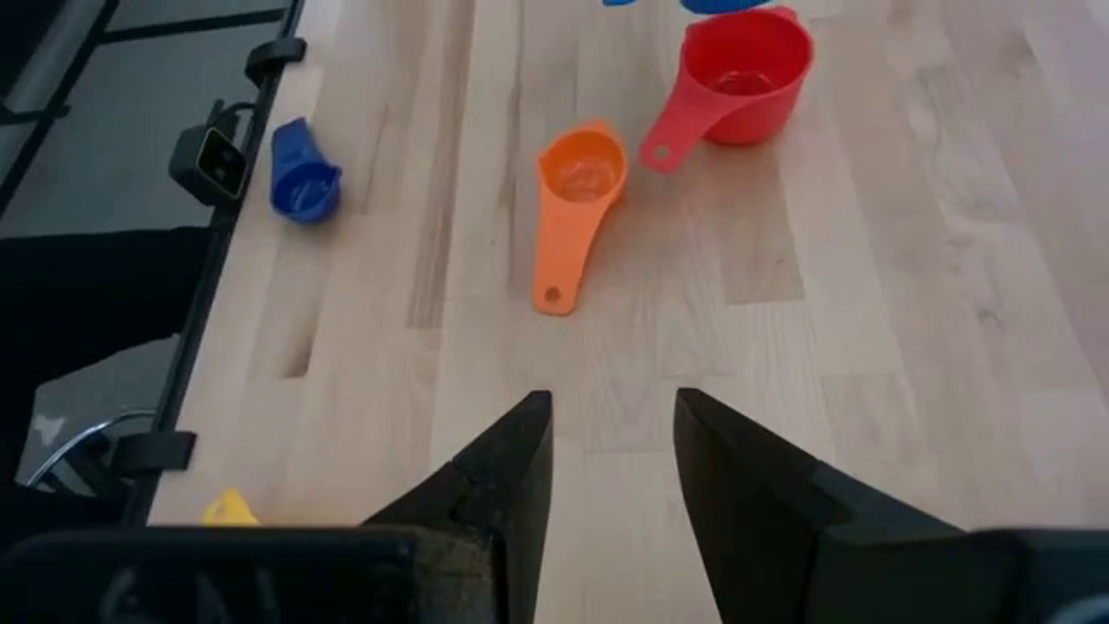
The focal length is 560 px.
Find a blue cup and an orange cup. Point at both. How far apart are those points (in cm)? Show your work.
Blue cup: pixel (305, 175), depth ≈ 43.6 cm
Orange cup: pixel (583, 163), depth ≈ 40.0 cm
Difference across the image ≈ 21.5 cm
Depth difference = 43.6 - 40.0 = 3.6 cm
Distance = sqrt(difference across the image^2 + depth difference^2) = sqrt(21.5^2 + 3.6^2) = 21.8 cm
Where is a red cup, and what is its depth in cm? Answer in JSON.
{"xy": [749, 45], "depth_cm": 39.7}
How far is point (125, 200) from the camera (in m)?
1.503
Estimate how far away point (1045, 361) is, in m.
0.310
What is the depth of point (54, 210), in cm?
152.2
